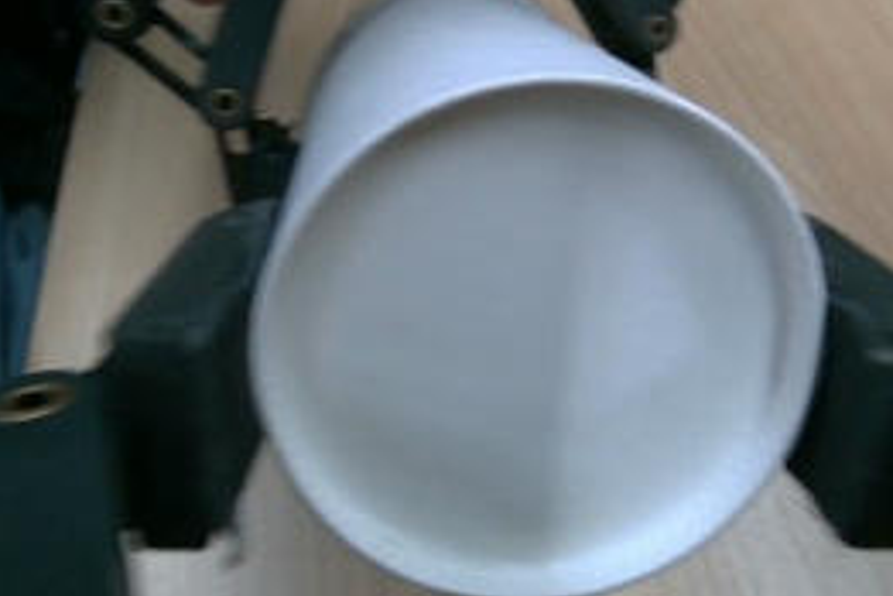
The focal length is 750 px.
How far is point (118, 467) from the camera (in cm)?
6.2
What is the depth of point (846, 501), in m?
0.072
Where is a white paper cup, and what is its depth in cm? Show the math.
Pixel: (538, 306)
Endpoints: (369, 552), (662, 90)
Size in pixels = √((662 − 369)² + (552 − 90)²) = 547 px
Real size ≈ 5.2 cm
Depth = focal length × real size / size in pixels = 750 × 5.2 / 547 = 7.1 cm
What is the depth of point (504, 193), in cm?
6.8
